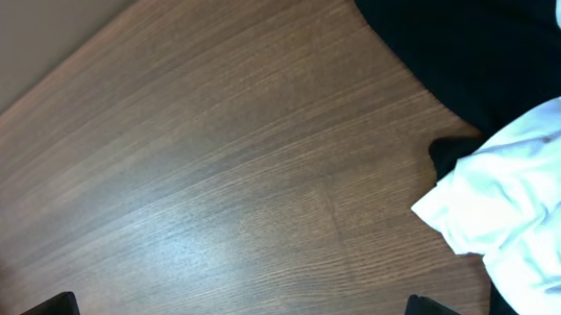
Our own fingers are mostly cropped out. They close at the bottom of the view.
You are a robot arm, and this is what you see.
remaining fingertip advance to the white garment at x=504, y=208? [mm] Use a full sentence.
The fingertips would draw level with the white garment at x=504, y=208 after a forward move of 135 millimetres.
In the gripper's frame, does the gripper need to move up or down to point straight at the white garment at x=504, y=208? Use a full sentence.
In the gripper's frame, the vertical direction toward the white garment at x=504, y=208 is down.
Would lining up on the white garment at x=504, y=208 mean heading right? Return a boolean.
true
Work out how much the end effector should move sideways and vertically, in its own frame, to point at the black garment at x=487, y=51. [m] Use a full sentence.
The sideways and vertical offset from the gripper's axis to the black garment at x=487, y=51 is 0.173 metres right and 0.060 metres up.
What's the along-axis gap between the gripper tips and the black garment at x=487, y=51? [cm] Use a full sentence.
The forward offset of the black garment at x=487, y=51 from the gripper's fingertips along the gripper's axis is 19.3 centimetres.
